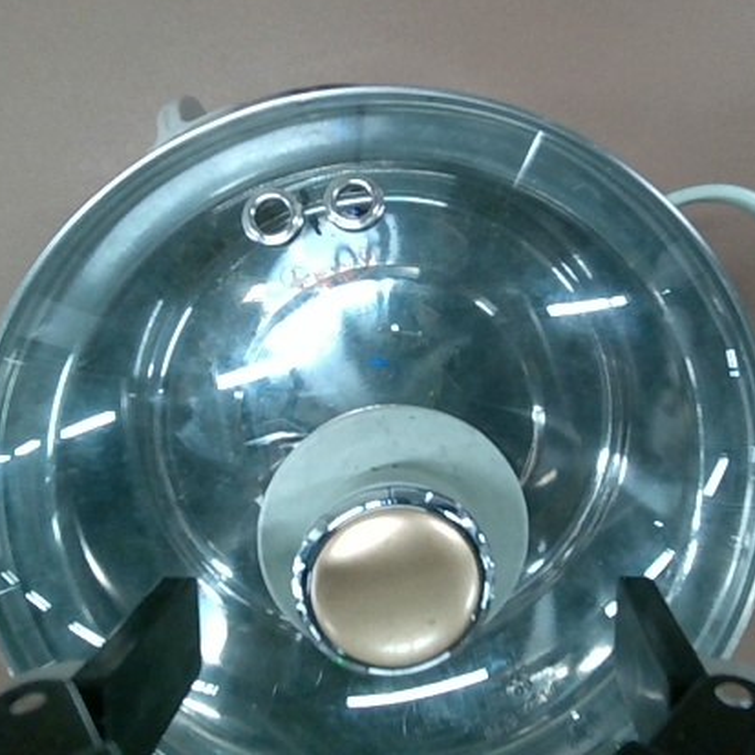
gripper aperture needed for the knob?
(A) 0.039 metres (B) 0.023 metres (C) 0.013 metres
A
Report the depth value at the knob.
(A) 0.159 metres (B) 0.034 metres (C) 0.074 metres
A
